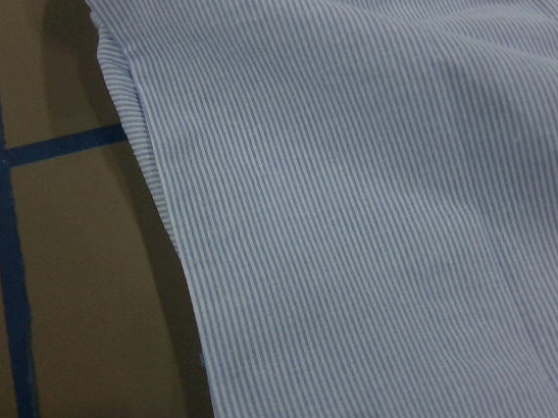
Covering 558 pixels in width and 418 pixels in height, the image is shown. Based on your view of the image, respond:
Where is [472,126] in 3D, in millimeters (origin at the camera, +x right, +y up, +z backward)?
(84, 35, -202)

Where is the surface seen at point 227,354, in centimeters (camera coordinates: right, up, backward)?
(-1.9, -5.5, -18.0)

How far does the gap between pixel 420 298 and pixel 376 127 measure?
7.4cm

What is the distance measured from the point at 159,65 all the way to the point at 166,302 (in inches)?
4.14

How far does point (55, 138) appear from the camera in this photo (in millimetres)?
220

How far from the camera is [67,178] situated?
0.21 metres

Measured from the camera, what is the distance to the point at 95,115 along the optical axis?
0.23 metres

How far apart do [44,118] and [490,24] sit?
0.722 feet

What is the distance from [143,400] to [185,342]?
0.03 m

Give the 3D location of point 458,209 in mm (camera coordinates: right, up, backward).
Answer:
(77, 0, -203)

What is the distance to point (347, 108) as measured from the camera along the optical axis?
207mm

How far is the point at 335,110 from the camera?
20.8cm

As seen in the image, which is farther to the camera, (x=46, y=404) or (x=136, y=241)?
(x=136, y=241)

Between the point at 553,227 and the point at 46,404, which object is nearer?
the point at 46,404

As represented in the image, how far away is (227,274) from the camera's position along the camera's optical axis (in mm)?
189

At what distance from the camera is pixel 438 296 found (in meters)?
0.19

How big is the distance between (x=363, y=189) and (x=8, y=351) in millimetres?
156

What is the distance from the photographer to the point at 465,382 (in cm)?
18.2

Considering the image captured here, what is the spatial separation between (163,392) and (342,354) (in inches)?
2.77

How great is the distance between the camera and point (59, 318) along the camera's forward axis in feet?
0.63

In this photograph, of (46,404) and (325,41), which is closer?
(46,404)
